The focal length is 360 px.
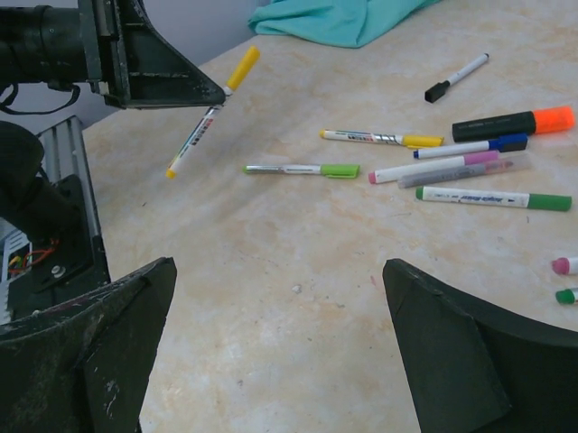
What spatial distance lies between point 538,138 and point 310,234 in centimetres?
24.6

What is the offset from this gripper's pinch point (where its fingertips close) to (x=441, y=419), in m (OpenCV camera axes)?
(0.046, 0.036, -0.052)

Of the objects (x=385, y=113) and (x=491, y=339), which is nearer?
(x=491, y=339)

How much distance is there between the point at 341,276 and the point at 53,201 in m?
0.35

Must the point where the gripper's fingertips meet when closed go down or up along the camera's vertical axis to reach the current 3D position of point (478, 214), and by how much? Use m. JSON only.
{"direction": "up", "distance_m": 0.025}

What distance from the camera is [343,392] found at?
255 millimetres

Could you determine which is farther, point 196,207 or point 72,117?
point 72,117

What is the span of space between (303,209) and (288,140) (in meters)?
0.12

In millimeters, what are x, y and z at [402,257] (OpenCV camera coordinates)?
(99, 33, 308)

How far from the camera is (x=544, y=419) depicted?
0.06 metres

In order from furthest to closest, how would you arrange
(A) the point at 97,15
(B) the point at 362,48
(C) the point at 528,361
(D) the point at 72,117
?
(D) the point at 72,117 > (B) the point at 362,48 > (A) the point at 97,15 > (C) the point at 528,361

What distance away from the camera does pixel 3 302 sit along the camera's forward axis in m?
0.40

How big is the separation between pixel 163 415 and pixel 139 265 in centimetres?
16.4

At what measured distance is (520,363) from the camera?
64 mm

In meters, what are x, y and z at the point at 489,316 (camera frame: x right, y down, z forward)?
(0.048, 0.023, 0.083)

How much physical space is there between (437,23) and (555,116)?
10.77 inches

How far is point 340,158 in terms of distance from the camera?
40.5 cm

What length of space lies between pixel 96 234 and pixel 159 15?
1.427 feet

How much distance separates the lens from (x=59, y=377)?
0.07 meters

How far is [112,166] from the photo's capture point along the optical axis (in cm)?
52.8

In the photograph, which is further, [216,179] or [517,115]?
[216,179]

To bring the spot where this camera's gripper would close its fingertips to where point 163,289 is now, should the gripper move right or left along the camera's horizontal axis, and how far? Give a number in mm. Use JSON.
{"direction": "left", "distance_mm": 46}

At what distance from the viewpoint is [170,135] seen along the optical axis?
535 mm

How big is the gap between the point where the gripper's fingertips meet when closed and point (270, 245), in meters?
0.21

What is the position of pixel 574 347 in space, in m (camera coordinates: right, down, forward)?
(0.043, 0.019, 0.052)

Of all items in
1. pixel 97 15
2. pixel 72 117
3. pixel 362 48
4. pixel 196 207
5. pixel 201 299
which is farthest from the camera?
pixel 72 117

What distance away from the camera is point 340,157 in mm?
406
